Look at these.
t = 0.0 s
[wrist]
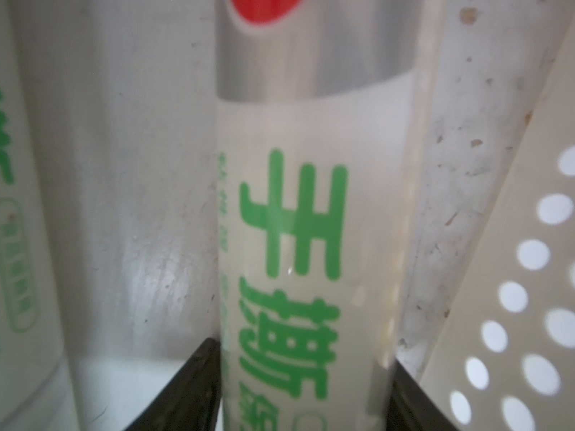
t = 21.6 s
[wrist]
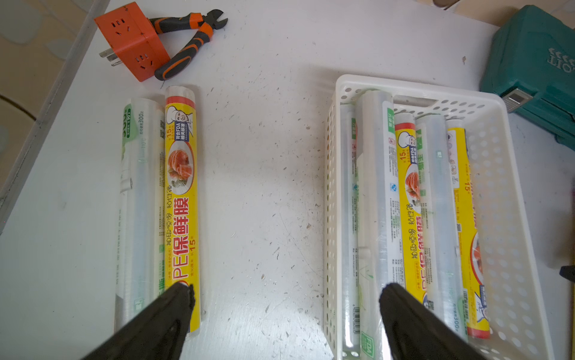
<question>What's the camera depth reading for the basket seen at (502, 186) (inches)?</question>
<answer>11.1 inches</answer>
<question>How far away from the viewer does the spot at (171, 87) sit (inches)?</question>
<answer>11.1 inches</answer>
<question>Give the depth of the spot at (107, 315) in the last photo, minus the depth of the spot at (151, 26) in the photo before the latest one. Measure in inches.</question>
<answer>7.2 inches</answer>
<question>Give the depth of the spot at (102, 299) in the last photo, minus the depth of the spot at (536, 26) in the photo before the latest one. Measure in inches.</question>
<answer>7.0 inches</answer>
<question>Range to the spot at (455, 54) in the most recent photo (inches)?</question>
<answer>16.0 inches</answer>
